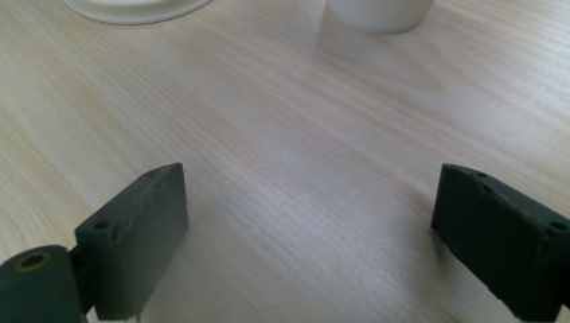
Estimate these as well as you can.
I want to know how far the point at (x=281, y=70) is from the camera.
1: 43.8 cm
2: 30.1 cm
3: 14.3 cm
4: 20.8 cm
Answer: 3: 14.3 cm
the depth at the point at (x=257, y=119)?
1: 12.9 cm
2: 19.0 cm
3: 27.8 cm
4: 40.8 cm
Answer: 1: 12.9 cm
Estimate the distance that separates the point at (x=459, y=276) and the point at (x=249, y=205).
1: 4.9 cm
2: 12.1 cm
3: 7.7 cm
Answer: 3: 7.7 cm
How far is the point at (x=203, y=129) from the point at (x=281, y=70)?
1: 2.6 cm
2: 4.9 cm
Answer: 2: 4.9 cm
I'd like to know the distance between the point at (x=377, y=131) and the point at (x=456, y=98).
1: 4.5 cm
2: 2.2 cm
Answer: 1: 4.5 cm
In this image, which is closer: the point at (x=377, y=131) or the point at (x=459, y=276)?
1: the point at (x=459, y=276)
2: the point at (x=377, y=131)
Answer: 1: the point at (x=459, y=276)
